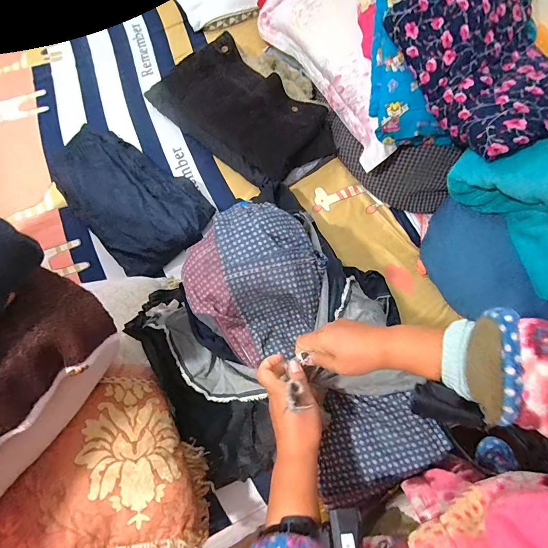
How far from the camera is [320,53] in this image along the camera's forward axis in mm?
1079

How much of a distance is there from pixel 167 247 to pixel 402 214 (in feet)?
2.337

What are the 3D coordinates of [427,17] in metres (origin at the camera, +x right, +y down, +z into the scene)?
(0.368, -0.614, 0.821)

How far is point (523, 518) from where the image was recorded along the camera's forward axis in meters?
0.257

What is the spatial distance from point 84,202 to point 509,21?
47.53 inches

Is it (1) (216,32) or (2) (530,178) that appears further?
(1) (216,32)

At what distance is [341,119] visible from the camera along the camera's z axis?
42.42 inches

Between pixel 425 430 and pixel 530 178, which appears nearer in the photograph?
pixel 425 430

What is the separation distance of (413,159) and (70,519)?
1126 mm

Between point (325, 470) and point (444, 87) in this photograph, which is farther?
point (444, 87)

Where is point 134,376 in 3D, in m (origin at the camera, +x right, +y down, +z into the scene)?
(-0.282, 0.208, 0.696)

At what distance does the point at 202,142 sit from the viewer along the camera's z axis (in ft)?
3.747

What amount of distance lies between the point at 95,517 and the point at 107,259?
2.055 ft

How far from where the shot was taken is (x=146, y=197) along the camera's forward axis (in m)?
0.982

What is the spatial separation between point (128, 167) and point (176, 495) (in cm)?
84.9

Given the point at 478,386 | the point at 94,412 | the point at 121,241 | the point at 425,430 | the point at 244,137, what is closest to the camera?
the point at 478,386

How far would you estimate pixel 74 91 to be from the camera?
120.9 centimetres

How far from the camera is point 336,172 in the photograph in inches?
43.37

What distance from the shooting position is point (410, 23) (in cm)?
82.6

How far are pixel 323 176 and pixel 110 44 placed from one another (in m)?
0.957

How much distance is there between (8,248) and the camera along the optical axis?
0.423 m

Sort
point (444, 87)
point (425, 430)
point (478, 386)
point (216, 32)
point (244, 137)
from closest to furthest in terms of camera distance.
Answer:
point (478, 386) < point (425, 430) < point (444, 87) < point (244, 137) < point (216, 32)

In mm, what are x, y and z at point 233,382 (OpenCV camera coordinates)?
(-77, 203, 646)
